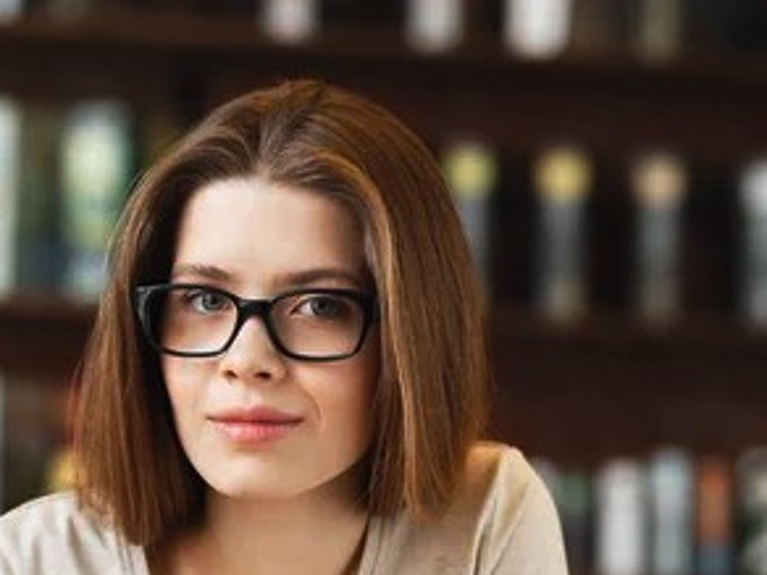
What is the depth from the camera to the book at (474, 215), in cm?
432.9
